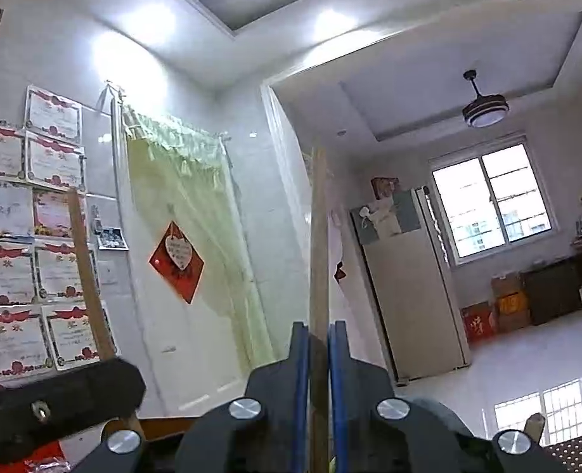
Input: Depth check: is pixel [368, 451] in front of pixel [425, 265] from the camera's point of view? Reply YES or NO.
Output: YES
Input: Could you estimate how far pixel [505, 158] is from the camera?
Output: Close to 14.3 ft.
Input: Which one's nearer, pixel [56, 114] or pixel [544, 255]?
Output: That would be pixel [56, 114].
